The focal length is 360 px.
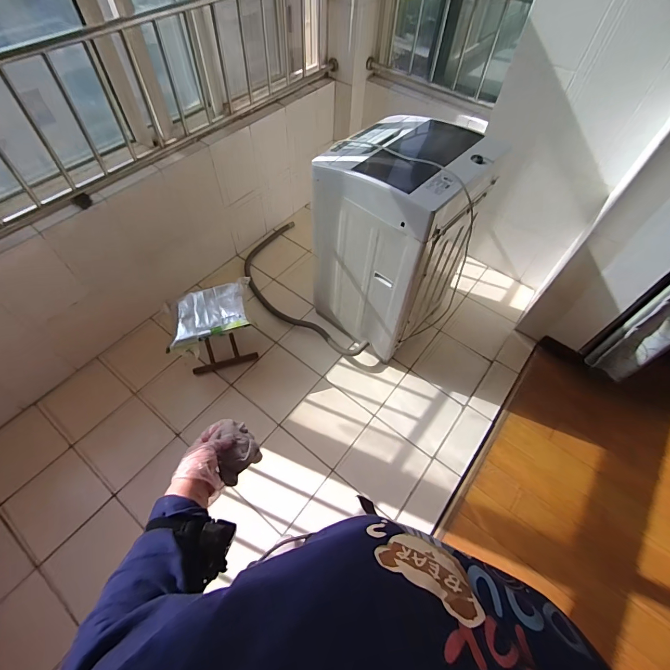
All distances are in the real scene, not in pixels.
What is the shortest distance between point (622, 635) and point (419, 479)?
2.472ft

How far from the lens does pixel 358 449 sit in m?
1.52

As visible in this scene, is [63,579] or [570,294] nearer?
[63,579]

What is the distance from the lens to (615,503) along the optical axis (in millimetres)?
1366

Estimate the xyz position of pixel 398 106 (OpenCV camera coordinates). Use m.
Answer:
(0.361, -1.303, 2.047)

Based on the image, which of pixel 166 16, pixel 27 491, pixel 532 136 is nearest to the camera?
pixel 166 16

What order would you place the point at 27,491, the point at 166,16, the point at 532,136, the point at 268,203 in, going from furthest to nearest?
the point at 268,203 > the point at 532,136 > the point at 27,491 > the point at 166,16

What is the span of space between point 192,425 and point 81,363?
640 millimetres

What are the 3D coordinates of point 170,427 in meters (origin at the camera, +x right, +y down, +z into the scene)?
(-0.704, 0.395, 1.534)

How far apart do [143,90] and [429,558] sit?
1698mm

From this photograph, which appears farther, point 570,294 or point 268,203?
point 268,203

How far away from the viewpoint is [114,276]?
159.5 centimetres

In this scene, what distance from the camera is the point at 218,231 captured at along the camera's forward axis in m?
1.93

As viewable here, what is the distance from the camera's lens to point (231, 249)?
2057mm

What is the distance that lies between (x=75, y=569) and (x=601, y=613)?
181.1 centimetres

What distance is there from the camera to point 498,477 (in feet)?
4.79

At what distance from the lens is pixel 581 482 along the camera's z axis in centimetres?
141.6

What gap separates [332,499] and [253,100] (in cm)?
180.8

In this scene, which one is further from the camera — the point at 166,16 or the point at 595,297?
the point at 595,297

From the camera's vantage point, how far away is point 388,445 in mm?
1521

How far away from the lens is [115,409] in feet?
5.22

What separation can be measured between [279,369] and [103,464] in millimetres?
814

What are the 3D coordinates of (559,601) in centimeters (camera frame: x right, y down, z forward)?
(74.7, 88.7, 119.3)
